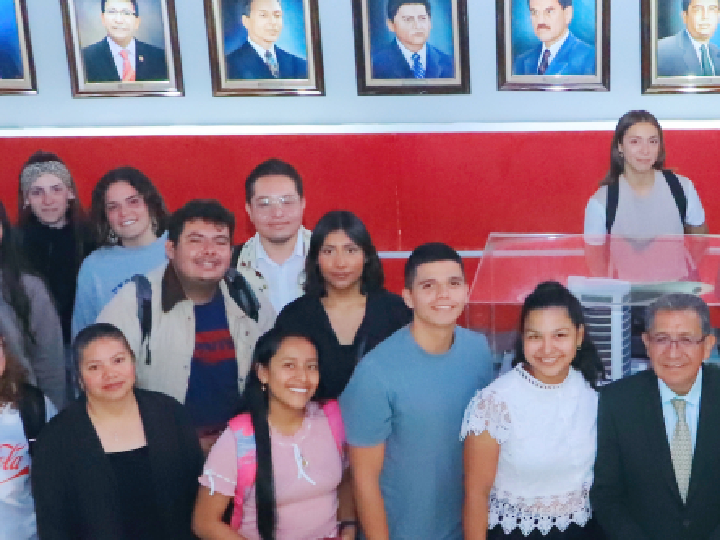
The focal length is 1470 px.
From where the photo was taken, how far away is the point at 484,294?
4.95 metres

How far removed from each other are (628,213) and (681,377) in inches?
90.9

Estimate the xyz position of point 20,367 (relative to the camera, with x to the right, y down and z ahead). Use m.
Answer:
(-0.94, 0.28, 4.40)

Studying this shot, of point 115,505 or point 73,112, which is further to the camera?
point 73,112

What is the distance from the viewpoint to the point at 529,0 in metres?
7.52

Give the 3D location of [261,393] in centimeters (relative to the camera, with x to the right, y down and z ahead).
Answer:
(-27, 35, 425)

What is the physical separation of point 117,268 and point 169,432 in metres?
1.15

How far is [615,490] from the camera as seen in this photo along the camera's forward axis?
4.13 meters

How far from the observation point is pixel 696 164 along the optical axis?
754 cm

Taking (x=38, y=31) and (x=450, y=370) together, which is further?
(x=38, y=31)

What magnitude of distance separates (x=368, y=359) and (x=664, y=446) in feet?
2.87

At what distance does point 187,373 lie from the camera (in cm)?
490

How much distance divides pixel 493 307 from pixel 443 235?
3.16 meters

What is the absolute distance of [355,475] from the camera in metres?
4.24

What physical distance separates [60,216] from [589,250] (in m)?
1.99

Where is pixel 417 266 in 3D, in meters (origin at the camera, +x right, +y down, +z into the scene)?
(0.16, -0.01, 4.15)

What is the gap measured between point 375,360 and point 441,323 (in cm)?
22

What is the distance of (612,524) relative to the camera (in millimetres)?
4129

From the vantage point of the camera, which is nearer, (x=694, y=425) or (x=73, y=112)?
(x=694, y=425)

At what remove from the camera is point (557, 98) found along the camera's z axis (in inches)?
302

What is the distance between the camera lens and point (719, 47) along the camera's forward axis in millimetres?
7447
